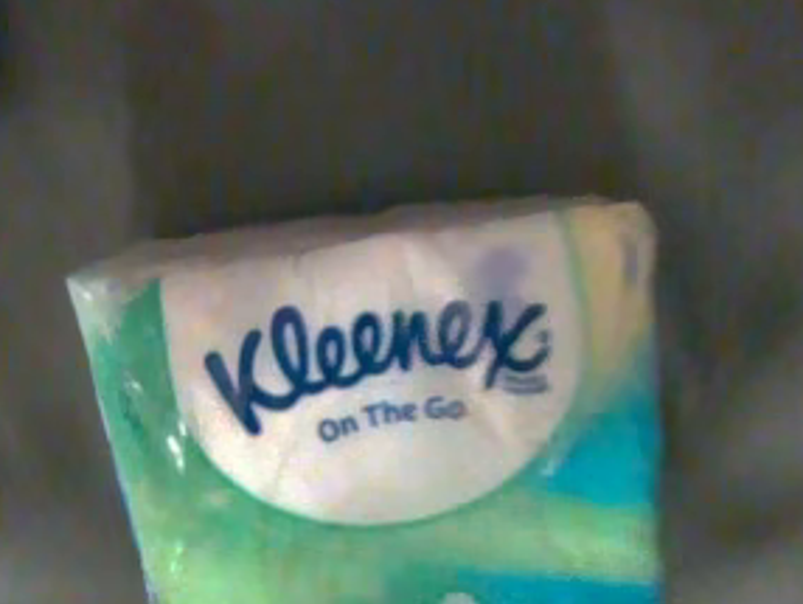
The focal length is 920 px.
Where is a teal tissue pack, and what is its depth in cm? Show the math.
Pixel: (377, 380)
Edges: (145, 561), (655, 538)
Apparent span = √((655 − 145)² + (561 − 538)²) = 511 px
Physical span ≈ 4.6 cm
Depth = focal length × physical span / apparent span = 920 × 4.6 / 511 = 8.3 cm
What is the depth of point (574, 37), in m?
0.099
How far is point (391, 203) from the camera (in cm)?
10.3
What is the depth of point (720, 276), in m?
0.107
